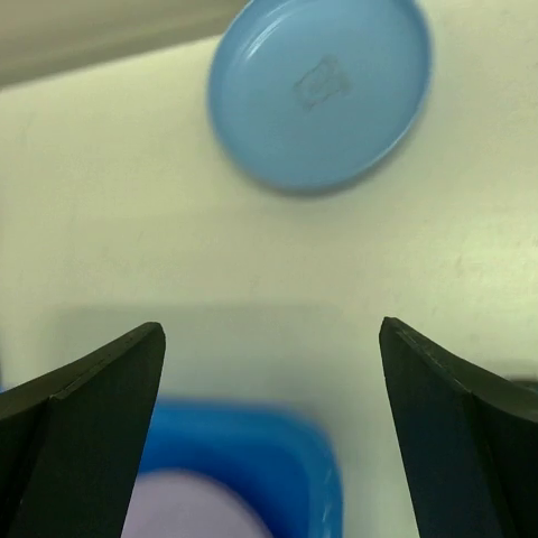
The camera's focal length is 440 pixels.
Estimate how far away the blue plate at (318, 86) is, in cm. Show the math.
Physical size ≈ 19.1 cm
Opposite edges: (209, 95), (424, 95)
Apparent size = 424 - 209 = 215 px
Distance = focal length * physical size / apparent size = 440 * 19.1 / 215 = 39.1 cm
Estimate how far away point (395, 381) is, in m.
0.128
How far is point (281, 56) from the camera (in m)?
0.403
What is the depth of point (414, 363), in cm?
10.9
